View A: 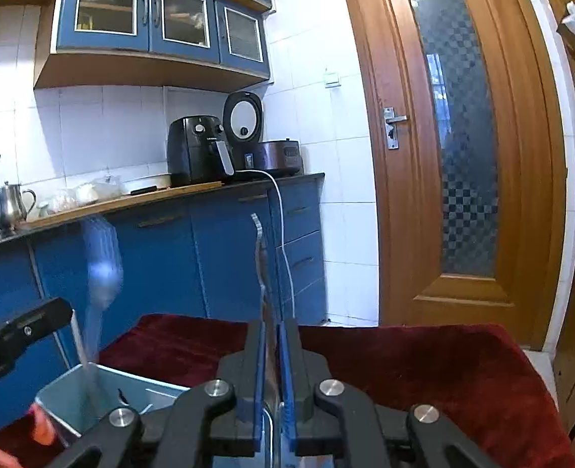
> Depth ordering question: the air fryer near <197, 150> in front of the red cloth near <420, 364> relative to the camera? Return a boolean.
false
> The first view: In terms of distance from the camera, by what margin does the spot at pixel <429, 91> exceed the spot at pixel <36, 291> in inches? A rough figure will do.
approx. 23 inches
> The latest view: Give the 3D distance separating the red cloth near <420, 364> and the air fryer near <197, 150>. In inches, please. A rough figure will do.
approx. 41 inches
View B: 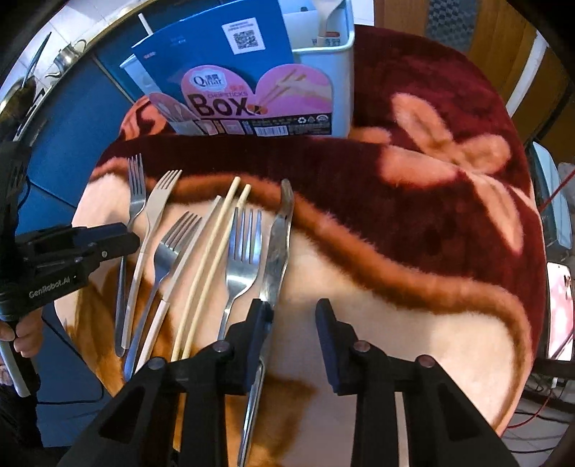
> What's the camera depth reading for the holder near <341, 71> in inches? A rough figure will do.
approx. 4 inches
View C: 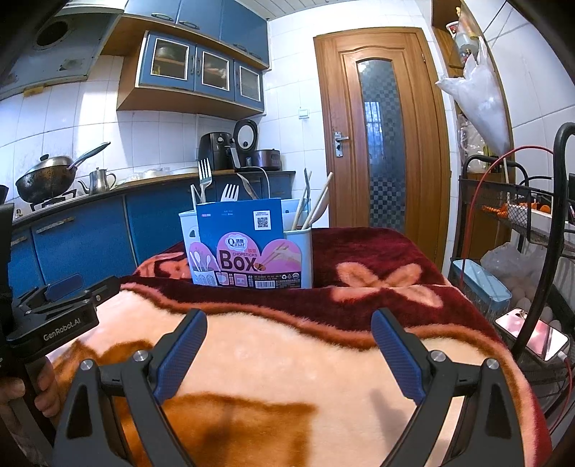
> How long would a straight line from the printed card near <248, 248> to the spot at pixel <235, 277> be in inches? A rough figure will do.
approx. 2 inches
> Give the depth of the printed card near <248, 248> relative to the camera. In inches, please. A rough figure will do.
approx. 11 inches
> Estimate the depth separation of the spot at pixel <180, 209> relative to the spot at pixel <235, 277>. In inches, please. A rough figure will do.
approx. 21 inches
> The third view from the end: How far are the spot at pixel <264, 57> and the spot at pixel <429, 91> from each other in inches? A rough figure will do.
approx. 33 inches
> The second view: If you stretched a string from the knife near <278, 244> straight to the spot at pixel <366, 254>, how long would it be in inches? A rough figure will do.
approx. 2 inches
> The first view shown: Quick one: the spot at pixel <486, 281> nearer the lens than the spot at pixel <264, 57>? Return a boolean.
true
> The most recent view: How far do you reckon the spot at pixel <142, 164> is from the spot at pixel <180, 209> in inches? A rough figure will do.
approx. 23 inches
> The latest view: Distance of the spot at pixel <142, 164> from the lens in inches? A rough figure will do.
approx. 41 inches
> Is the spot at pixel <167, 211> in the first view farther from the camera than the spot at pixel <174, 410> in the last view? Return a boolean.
true
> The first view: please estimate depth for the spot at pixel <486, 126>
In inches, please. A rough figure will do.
approx. 39 inches
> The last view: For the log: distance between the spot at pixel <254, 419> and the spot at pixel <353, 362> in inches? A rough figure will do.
approx. 3 inches
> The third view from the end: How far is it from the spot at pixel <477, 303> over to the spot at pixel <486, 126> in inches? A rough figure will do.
approx. 29 inches
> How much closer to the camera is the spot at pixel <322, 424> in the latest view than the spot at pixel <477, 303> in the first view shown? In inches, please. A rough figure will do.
41 inches
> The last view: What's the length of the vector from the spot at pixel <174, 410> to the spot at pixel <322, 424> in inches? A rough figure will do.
approx. 4 inches
